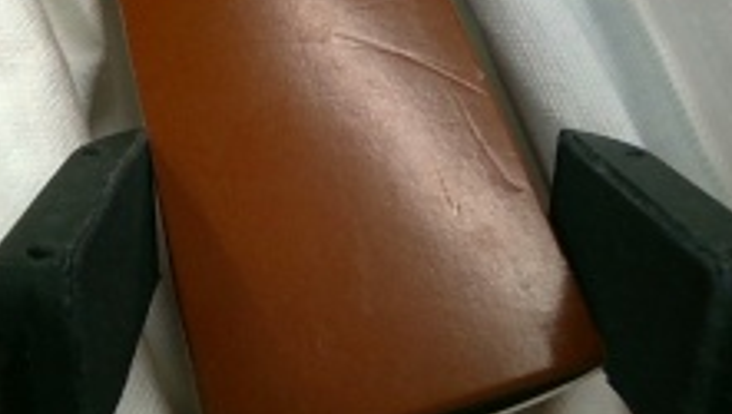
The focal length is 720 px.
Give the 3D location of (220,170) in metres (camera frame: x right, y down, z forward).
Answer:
(-0.018, -0.004, 0.087)

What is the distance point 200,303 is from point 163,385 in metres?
0.022

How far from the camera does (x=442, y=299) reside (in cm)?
8.3

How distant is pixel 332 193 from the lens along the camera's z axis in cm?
8.6

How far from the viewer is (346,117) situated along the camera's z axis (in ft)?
0.291

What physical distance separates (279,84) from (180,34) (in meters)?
0.016

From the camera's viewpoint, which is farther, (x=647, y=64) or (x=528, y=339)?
(x=647, y=64)

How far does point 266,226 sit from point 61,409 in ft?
0.097

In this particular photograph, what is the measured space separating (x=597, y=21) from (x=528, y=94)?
32 mm

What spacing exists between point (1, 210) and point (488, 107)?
0.069m

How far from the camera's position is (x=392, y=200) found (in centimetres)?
8.6

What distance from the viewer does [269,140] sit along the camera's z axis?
8.8 cm

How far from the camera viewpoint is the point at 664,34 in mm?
129

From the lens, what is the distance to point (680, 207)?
78 mm

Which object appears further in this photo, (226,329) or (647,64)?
(647,64)

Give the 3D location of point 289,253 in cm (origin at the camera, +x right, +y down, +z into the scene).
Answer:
(-0.9, 0.5, 8.4)

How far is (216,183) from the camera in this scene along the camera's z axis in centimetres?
8.7

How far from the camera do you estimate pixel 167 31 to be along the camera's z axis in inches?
3.66

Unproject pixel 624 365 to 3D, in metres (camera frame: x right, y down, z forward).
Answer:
(0.028, 0.017, 0.083)

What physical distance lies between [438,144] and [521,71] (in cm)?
2.9

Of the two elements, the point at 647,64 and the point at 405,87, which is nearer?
the point at 405,87
